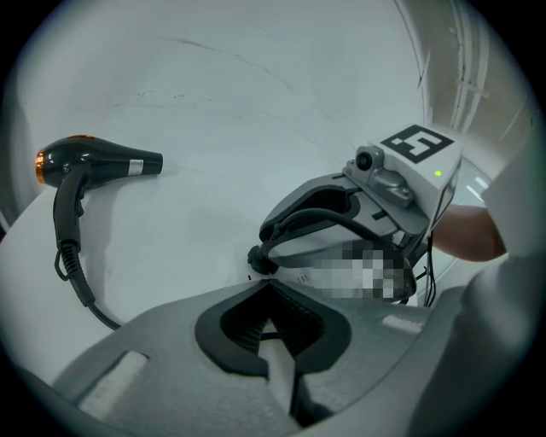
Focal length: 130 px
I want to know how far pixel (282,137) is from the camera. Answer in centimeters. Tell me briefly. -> Its depth is about 36.2 centimetres.
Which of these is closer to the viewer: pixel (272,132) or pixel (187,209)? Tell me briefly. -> Pixel (187,209), I think.
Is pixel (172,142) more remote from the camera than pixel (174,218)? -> yep
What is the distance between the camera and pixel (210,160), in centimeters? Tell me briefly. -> Around 31.5 centimetres.
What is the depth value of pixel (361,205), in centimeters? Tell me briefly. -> The depth is 9.4 centimetres.
